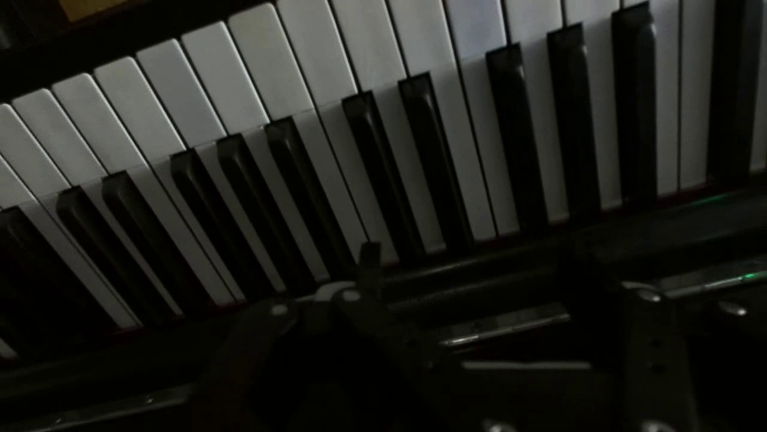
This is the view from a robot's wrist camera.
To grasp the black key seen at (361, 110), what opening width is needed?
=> 15 mm.
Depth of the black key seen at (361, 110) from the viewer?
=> 201 mm.
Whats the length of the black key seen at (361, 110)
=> 94 mm.
